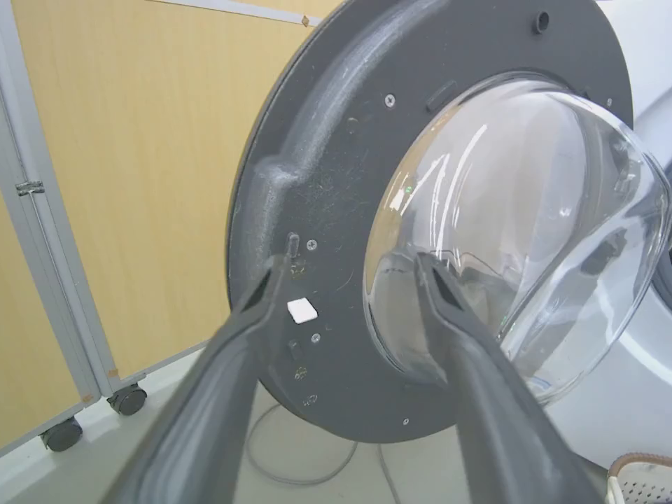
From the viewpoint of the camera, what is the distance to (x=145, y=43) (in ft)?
1.874

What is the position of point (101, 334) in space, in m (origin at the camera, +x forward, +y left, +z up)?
(0.680, 0.448, -0.158)

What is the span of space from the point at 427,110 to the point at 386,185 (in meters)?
0.060

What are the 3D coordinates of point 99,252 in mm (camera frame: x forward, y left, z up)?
(630, 422, 0)

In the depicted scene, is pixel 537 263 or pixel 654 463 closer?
pixel 537 263

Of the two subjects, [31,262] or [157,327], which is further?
[157,327]

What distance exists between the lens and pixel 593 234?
0.827 ft

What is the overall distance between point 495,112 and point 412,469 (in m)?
0.629

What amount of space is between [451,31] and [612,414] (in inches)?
24.64

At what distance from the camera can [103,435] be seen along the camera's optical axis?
2.335ft

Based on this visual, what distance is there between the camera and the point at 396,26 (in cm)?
21.1

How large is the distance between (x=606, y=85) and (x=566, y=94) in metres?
0.131

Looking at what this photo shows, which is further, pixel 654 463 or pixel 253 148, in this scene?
pixel 654 463

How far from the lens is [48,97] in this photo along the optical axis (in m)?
0.512

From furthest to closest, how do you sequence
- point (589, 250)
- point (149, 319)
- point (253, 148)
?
1. point (149, 319)
2. point (589, 250)
3. point (253, 148)

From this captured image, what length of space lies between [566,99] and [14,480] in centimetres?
98.9

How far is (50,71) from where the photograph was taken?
1.651 ft

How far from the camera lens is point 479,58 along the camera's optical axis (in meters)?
0.237

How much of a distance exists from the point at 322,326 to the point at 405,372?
0.109 meters

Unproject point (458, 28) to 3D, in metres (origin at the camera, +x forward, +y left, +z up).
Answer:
(0.222, -0.084, 0.154)

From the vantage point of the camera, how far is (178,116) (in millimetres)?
646

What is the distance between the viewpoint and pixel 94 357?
0.682 metres

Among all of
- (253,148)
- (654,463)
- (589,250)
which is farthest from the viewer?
(654,463)
